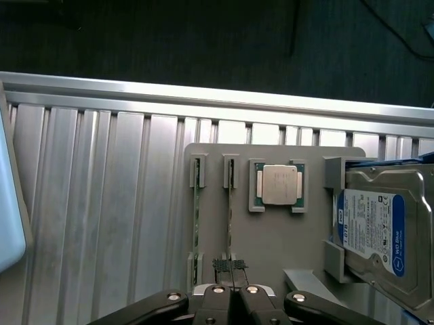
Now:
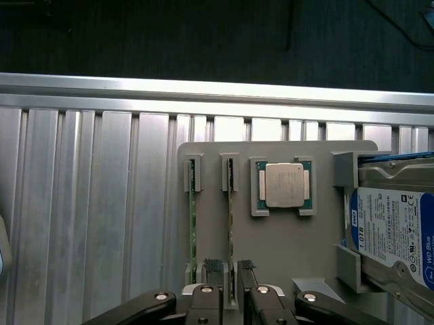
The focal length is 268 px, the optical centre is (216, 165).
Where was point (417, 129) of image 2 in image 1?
[402, 139]
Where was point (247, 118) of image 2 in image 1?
[249, 123]
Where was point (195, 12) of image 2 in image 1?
[202, 15]
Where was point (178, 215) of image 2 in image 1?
[183, 208]
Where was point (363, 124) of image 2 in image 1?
[353, 132]
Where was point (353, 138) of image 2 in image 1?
[343, 145]
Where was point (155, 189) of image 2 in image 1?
[163, 184]
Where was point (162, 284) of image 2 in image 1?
[166, 269]
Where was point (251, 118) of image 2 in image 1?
[252, 123]
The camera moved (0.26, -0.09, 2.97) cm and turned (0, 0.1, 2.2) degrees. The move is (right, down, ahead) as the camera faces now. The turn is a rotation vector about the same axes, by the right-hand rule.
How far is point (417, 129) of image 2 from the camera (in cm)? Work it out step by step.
Same point in image 1: (402, 139)
Lens distortion: small
Without the rotation = (402, 139) rotated by (0, -0.1, -2.2) degrees = (400, 132)
Shift in x = 400 − 417 = -17 px
Pixels from centre = 400 − 216 = 184 px
Depth = (focal length × move right − pixels from centre × move ahead) / shift = (268 × 0.26 − 184 × 2.97) / (-17) = (69.68 − 546.48) / (-17) = -476.8 / (-17) = 28.0 cm
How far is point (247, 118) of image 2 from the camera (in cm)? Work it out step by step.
Same point in image 1: (249, 123)
Lens distortion: small
Without the rotation = (249, 123) rotated by (0, -0.1, -2.2) degrees = (247, 122)
Shift in y = 122 − 118 = 4 px, too small to triangulate
Depth ≈ 28.6 cm
